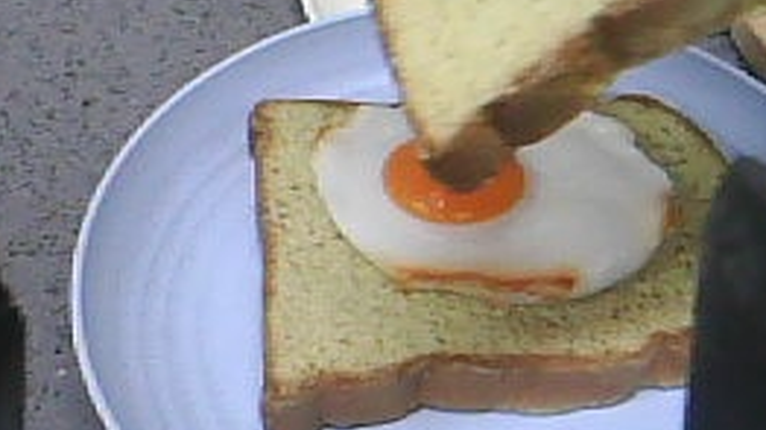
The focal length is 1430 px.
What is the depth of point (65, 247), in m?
0.435
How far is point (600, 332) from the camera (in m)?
0.374
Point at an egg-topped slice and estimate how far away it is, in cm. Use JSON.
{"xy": [574, 215], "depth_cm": 39.3}
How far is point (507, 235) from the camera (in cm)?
38.8
